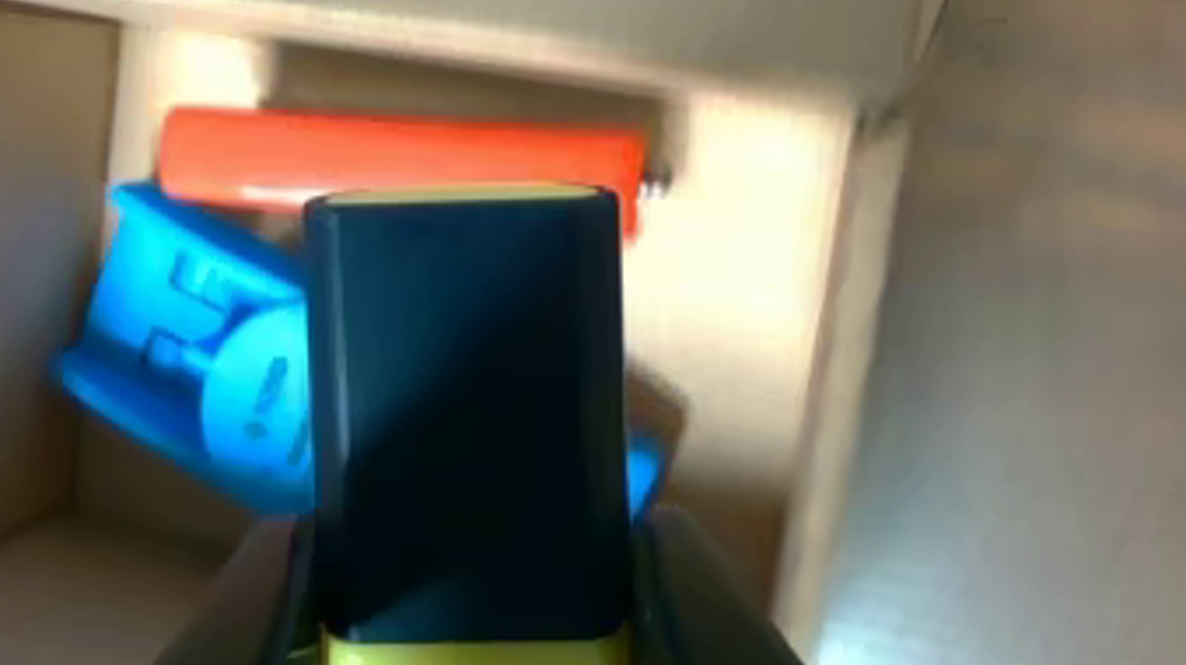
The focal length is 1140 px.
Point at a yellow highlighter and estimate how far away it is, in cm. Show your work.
Pixel: (477, 565)
Edges: (320, 507), (625, 498)
Apparent size = √((625 − 320)² + (507 − 498)²) = 305 px
True size ≈ 2.2 cm
Depth = focal length × true size / apparent size = 1140 × 2.2 / 305 = 8.2 cm
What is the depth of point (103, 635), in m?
0.243
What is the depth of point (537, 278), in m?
0.081
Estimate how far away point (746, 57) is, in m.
0.149
